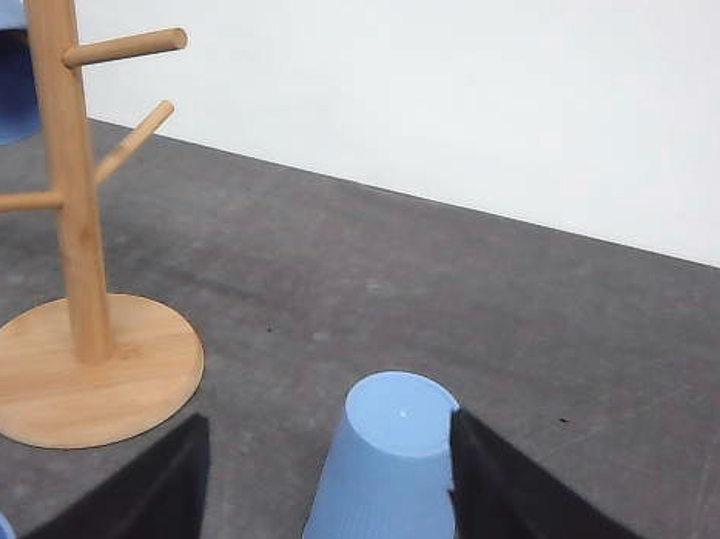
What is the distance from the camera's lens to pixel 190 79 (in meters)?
0.784

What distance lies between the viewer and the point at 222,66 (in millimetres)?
765

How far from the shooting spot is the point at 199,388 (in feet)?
1.564

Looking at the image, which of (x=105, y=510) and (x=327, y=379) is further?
(x=327, y=379)

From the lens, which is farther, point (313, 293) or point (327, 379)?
point (313, 293)

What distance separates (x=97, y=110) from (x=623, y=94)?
1.943 feet

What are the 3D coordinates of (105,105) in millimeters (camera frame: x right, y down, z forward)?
(-308, -199, 834)

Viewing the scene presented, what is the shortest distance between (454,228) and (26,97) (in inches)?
16.84

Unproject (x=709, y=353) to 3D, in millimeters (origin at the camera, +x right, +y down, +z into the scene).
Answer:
(285, 69, 585)

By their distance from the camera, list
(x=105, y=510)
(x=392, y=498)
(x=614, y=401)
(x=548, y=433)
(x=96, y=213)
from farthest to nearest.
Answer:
1. (x=614, y=401)
2. (x=548, y=433)
3. (x=96, y=213)
4. (x=392, y=498)
5. (x=105, y=510)

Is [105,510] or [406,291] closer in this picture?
[105,510]

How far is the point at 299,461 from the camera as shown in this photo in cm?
43.5

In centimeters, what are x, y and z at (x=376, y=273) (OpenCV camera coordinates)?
(1.5, 0.3, 62.6)

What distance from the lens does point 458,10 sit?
0.668 meters

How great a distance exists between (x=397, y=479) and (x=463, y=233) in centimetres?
42.2

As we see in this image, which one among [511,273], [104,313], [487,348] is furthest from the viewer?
[511,273]

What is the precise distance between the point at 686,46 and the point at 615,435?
35.7 centimetres

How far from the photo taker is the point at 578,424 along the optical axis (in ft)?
1.621

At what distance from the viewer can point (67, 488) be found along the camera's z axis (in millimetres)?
396

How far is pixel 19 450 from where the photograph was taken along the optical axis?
1.358 ft

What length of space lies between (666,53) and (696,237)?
0.608 ft

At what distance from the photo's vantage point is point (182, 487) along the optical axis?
0.101 metres

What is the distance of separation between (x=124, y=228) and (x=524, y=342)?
0.372 meters
